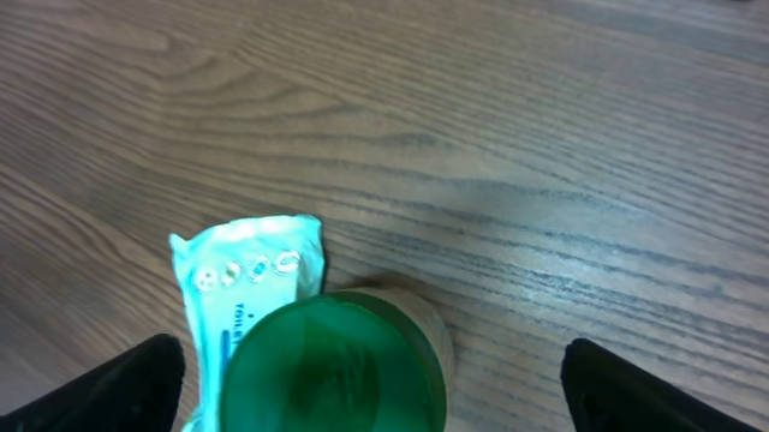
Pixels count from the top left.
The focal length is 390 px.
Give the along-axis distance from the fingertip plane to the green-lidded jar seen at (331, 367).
It's 10 millimetres.

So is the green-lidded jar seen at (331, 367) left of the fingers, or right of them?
Left.

